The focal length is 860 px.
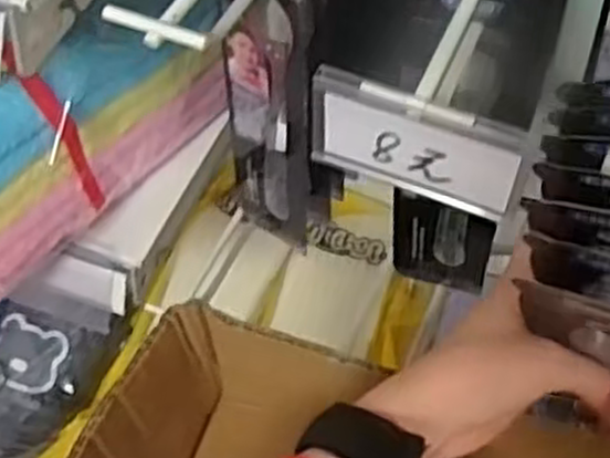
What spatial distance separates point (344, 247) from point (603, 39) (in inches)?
18.42

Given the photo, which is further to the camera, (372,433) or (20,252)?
(20,252)

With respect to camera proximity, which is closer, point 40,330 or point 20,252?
point 20,252

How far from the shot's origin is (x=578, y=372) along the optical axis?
1.229ft

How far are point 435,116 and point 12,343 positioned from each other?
2.270ft

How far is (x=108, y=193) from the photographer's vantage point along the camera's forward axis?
54.3cm

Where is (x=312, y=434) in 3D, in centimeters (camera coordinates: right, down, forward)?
(0.4, 8.2, 36.2)

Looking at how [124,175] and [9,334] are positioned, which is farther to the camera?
[9,334]

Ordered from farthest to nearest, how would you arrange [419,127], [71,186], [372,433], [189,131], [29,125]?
[189,131] → [71,186] → [29,125] → [372,433] → [419,127]

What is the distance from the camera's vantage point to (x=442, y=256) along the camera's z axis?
1.677ft

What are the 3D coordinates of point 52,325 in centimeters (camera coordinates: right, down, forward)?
(-23.8, 9.0, 87.6)

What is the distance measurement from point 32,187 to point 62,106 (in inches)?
1.99

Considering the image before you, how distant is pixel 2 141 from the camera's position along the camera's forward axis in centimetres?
46.4

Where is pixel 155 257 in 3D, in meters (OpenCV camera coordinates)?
(-0.093, 0.016, 0.565)

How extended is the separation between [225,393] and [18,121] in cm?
19.8

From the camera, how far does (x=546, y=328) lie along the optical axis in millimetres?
364

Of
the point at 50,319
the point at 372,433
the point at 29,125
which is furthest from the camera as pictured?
the point at 50,319

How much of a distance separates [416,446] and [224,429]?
0.21 metres

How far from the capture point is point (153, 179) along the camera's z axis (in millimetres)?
566

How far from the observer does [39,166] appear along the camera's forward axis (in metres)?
0.50

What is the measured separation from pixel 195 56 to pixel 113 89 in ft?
0.21

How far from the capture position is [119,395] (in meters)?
0.43

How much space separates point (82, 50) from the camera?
478mm
